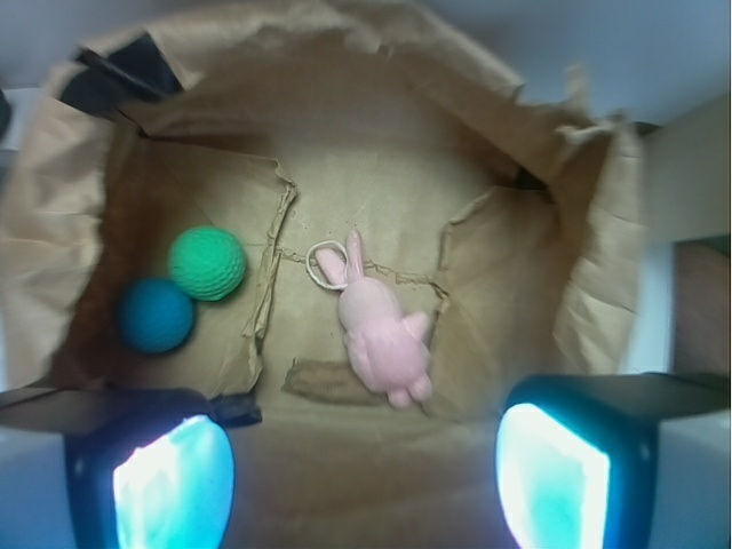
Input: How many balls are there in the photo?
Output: There are two balls.
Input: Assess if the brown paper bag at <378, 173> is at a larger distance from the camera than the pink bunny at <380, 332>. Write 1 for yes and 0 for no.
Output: 1
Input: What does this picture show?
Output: It shows a view from above of a green ball, a blue ball and a pink rabbit-shaped toy lying on creased brown paper, with two brightly glowing gripper fingers at the bottom.
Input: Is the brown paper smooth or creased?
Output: The brown paper is creased.
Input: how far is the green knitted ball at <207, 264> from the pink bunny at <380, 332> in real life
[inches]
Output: 3.8
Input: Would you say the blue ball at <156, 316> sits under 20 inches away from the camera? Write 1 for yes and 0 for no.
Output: 1
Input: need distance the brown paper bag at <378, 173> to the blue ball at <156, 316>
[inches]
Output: 6.0
